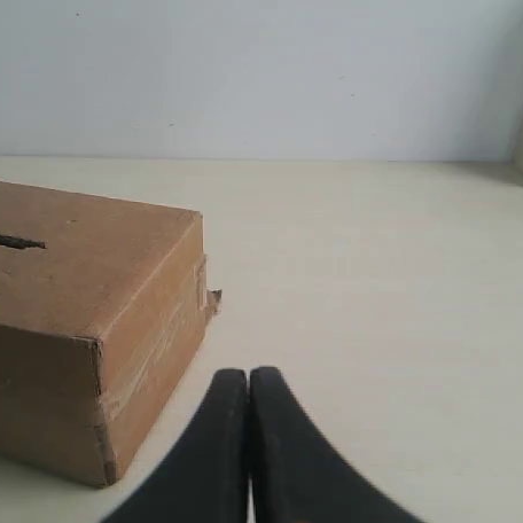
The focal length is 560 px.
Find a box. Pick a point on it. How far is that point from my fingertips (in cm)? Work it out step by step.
Where the fingertips would meet: at (246, 412), depth ≈ 12.0 cm
Box: at (24, 333), depth ≈ 26.4 cm
Forward = object depth - fingertip depth = 26.4 - 12.0 = 14.4 cm
Right of the fingertips ≈ -10.1 cm
Down from the fingertips ≈ 0.3 cm
Straight-line distance = √(forward² + right² + down²) = √(14.4² + (-10.1)² + 0.3²) = 17.6 cm
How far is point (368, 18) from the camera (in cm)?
60.0
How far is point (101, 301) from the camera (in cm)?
27.9
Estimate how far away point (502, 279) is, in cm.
47.7
